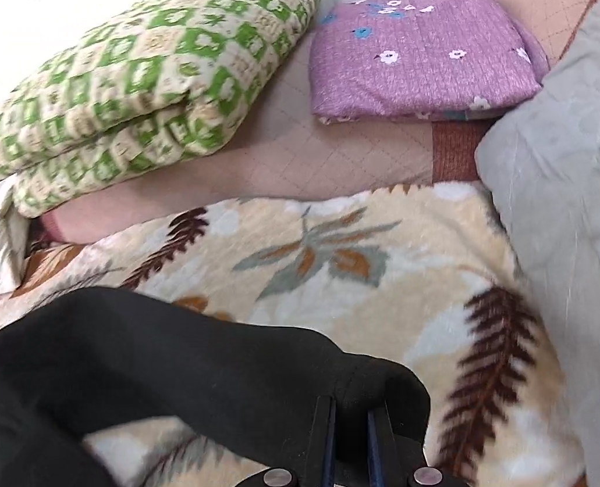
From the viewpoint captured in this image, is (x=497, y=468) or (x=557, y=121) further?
(x=557, y=121)

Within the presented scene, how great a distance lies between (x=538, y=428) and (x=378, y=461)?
0.187 m

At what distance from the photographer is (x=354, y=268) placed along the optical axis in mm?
336

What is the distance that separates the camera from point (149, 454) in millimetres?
235

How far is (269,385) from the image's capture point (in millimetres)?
151

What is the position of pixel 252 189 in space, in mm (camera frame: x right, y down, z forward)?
(-62, -71, 462)

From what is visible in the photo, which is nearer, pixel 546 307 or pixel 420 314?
pixel 546 307

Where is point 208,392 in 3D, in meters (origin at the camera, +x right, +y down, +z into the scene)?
(-0.047, 0.071, 0.161)

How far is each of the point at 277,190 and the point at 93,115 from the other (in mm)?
247

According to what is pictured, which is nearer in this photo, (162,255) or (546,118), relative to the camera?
(546,118)

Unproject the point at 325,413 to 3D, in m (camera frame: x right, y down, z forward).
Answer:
(0.007, 0.050, 0.098)

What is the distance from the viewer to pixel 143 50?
0.290 metres

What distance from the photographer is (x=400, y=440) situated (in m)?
0.084

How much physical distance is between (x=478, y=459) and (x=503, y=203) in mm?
230

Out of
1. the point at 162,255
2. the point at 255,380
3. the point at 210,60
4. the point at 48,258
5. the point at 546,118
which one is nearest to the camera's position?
the point at 255,380

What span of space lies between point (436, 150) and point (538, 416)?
0.313 metres

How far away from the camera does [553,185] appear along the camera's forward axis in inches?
8.55

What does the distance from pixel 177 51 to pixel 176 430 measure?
12.93 inches

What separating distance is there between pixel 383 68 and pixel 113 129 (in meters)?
0.317

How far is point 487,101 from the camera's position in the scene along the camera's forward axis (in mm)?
303

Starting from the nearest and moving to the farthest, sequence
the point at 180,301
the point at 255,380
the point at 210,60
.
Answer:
the point at 255,380
the point at 210,60
the point at 180,301

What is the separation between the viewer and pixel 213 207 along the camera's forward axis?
1.536 ft

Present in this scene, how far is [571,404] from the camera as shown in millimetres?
156
